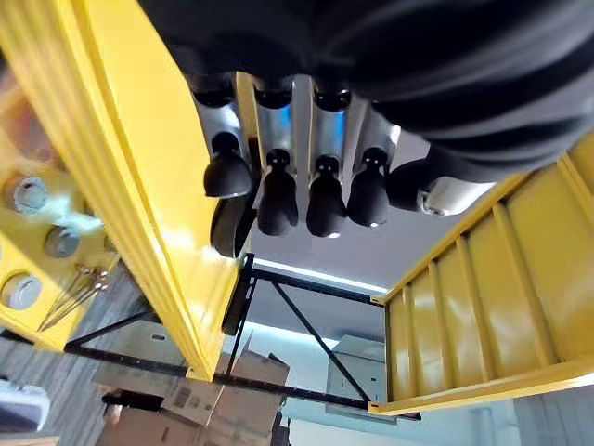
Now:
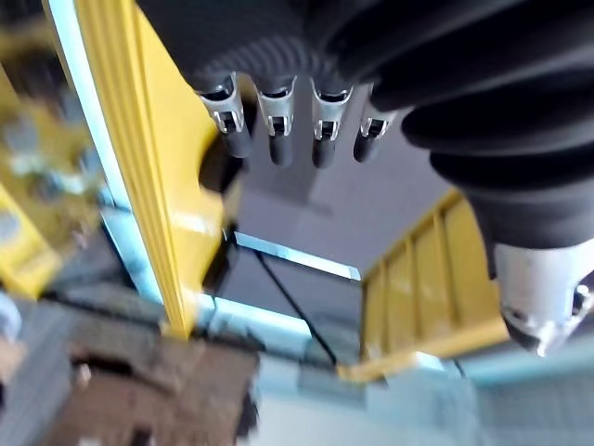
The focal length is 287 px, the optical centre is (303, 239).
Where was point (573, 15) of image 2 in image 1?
on the gripper
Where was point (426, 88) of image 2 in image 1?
on the gripper
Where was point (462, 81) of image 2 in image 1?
on the gripper
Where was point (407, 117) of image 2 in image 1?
on the gripper
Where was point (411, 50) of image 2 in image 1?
on the gripper
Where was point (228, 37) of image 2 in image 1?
on the gripper
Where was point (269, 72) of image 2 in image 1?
on the gripper
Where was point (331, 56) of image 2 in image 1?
on the gripper
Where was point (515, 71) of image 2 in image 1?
on the gripper
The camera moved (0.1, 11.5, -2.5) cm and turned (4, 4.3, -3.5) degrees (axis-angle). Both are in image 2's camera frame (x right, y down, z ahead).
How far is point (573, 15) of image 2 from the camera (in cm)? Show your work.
Same point in image 1: it moves with the camera, so can't triangulate
Depth by eye ≈ 4.2 cm
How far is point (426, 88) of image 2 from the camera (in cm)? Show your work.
Same point in image 1: it moves with the camera, so can't triangulate
Depth by eye ≈ 5.7 cm
